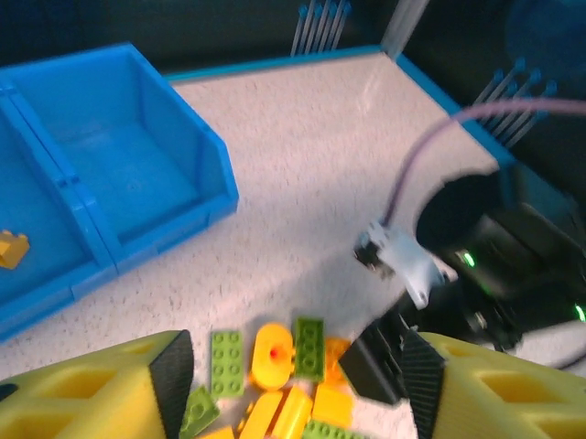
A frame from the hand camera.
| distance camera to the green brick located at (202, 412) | 32 cm. |
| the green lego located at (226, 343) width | 3 cm. |
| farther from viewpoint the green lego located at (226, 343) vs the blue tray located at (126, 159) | The blue tray. |
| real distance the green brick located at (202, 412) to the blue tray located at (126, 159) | 33 cm. |
